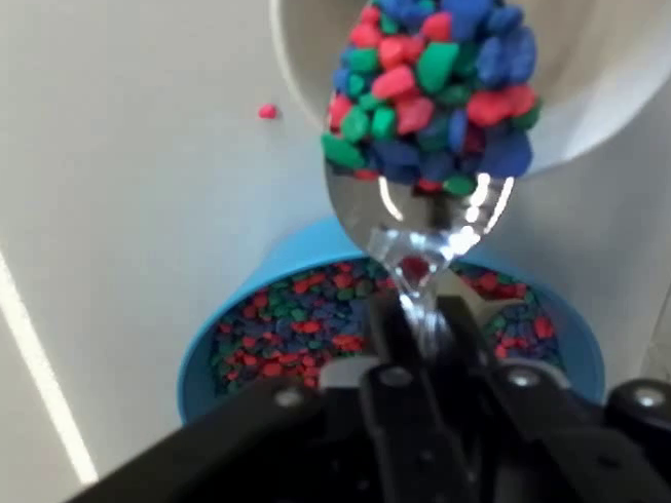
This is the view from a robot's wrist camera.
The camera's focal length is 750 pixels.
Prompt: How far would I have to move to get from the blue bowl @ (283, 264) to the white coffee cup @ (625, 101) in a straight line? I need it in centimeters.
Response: Around 14.1 cm.

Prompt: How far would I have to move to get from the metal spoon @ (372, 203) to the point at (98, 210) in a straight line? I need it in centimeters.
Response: Around 20.3 cm.

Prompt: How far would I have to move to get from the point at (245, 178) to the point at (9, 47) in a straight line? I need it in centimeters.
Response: Around 10.5 cm.

